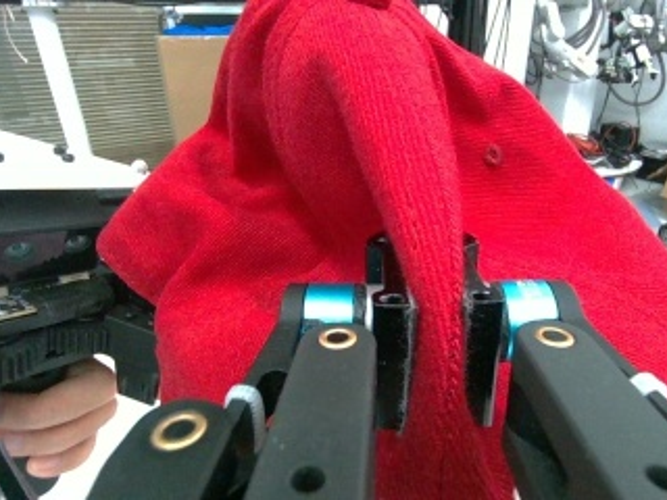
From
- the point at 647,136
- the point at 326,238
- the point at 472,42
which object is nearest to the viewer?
the point at 326,238

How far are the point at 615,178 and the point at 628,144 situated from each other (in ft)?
1.350

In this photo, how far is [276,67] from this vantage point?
0.115 metres

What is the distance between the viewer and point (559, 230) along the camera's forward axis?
0.135 m

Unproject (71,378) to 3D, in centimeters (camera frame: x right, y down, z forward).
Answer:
(-11.8, 5.8, 21.4)

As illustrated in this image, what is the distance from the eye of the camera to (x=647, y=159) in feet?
8.698

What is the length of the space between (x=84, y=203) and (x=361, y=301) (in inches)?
6.17

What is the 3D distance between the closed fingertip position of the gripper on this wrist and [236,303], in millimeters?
46

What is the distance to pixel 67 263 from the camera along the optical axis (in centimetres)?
19.5

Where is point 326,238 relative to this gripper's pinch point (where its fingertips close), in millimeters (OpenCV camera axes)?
(-20, -10, 24)

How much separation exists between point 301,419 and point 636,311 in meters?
0.100

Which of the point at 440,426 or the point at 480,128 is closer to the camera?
the point at 440,426

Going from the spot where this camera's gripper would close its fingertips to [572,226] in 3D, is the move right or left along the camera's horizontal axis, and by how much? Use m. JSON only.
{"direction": "right", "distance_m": 0.056}

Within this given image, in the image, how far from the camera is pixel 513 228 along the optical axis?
137 millimetres

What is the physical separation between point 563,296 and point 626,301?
0.049m

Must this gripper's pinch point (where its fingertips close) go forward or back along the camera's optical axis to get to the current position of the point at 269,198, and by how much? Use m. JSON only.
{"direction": "forward", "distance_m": 0.029}

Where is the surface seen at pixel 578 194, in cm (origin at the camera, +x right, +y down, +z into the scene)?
(8.0, -1.8, 14.1)

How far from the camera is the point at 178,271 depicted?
13.3 centimetres

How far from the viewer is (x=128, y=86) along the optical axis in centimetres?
226.4

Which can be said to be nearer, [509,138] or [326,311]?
[326,311]

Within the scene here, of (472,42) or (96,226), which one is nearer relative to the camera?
(96,226)

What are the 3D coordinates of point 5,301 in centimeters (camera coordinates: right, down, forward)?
(-12.3, 1.9, 18.0)

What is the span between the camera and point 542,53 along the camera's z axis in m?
2.465

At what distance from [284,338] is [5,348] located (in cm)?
14.9

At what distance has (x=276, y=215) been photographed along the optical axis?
0.454 ft

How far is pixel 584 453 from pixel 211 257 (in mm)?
107

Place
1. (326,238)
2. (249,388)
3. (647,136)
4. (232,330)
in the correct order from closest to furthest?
1. (249,388)
2. (232,330)
3. (326,238)
4. (647,136)
